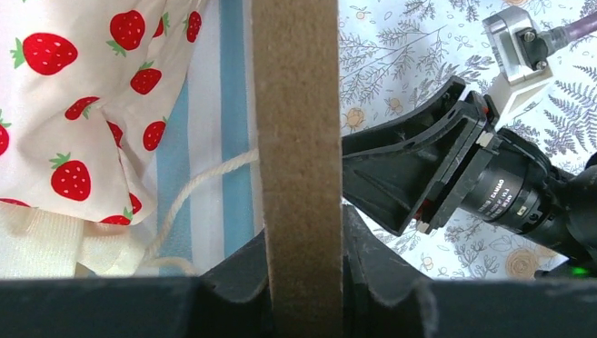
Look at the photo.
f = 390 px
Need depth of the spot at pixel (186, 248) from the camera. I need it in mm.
381 mm
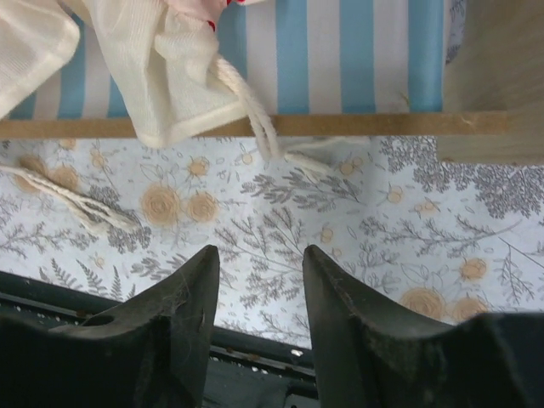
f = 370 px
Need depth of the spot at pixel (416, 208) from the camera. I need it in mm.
321 mm
